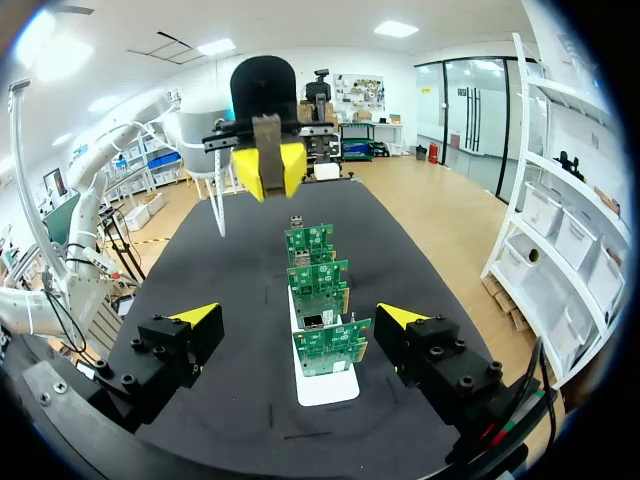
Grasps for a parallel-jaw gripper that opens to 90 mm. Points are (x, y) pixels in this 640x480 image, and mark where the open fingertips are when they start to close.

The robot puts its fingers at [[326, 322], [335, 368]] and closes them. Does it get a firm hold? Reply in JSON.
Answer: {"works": true}

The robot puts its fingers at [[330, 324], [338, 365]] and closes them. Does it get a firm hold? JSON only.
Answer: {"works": true}

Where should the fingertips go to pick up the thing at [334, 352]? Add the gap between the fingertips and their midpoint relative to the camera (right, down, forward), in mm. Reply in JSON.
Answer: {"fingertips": [[286, 352], [374, 330]], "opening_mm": 81, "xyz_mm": [22, 96, 169]}

